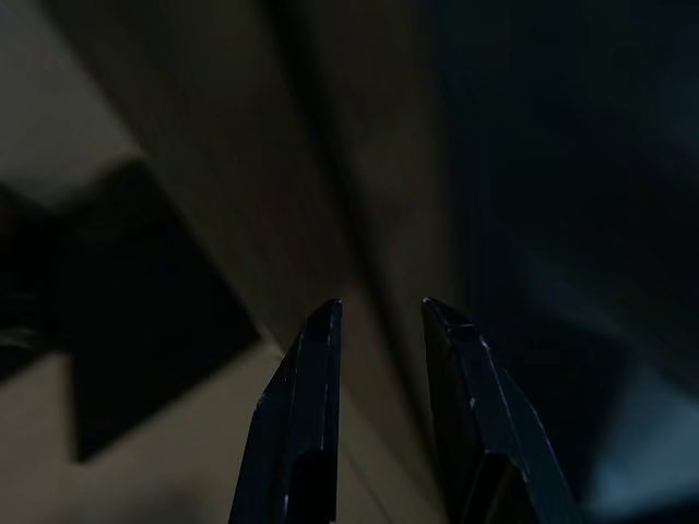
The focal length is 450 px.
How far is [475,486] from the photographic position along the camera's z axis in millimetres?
70

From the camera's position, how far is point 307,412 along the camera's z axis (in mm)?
74

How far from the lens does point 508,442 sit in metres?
0.068

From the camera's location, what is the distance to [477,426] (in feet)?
0.231

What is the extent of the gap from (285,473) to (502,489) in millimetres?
33

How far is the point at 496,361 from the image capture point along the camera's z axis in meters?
0.082

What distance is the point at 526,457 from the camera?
6.6cm

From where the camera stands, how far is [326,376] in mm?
80

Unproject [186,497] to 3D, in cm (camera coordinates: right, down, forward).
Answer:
(-31.0, 44.2, 81.3)

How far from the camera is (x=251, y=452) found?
0.069 metres

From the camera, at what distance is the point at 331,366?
0.275 feet

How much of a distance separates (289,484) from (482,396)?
0.034 metres

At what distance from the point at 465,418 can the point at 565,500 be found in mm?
19

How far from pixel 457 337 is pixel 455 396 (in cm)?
1.2

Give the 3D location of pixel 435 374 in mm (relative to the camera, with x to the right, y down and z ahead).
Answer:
(18, 26, 98)

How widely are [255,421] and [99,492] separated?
1.000m

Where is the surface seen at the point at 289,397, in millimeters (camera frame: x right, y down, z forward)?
(-11, 24, 77)
